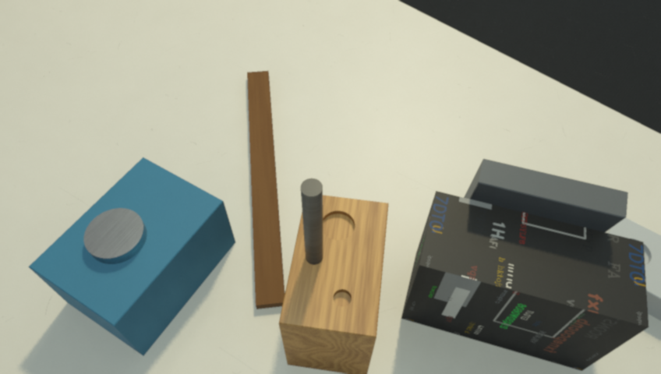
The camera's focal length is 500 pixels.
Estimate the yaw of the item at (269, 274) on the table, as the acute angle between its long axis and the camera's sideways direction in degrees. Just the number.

83

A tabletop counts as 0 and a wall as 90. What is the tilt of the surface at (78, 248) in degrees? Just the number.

0

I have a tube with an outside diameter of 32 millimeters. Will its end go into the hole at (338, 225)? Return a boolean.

False

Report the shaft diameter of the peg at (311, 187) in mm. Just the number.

10

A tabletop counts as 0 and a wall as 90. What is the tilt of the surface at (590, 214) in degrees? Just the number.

79

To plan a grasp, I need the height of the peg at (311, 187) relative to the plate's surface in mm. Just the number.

65

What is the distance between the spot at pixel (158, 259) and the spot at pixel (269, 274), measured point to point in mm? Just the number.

75

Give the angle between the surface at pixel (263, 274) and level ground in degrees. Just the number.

0

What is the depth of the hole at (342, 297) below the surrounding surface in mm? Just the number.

4

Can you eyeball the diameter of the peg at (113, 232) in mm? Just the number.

33

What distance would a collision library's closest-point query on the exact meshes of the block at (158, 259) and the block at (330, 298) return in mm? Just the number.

52

